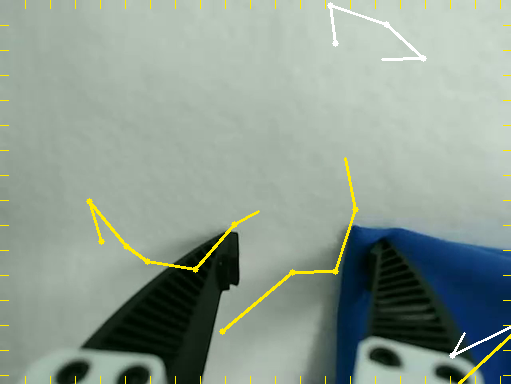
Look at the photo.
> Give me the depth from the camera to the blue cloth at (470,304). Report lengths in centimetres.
about 12.9 centimetres
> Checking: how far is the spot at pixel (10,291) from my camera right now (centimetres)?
about 14.3 centimetres
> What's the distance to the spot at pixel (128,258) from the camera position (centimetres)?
about 14.3 centimetres
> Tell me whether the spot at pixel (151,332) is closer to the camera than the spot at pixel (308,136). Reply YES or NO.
YES
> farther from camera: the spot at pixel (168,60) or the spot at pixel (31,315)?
the spot at pixel (31,315)
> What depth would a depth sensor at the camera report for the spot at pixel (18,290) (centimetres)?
about 14.3 centimetres
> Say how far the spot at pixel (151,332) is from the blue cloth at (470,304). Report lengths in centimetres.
about 11.1 centimetres
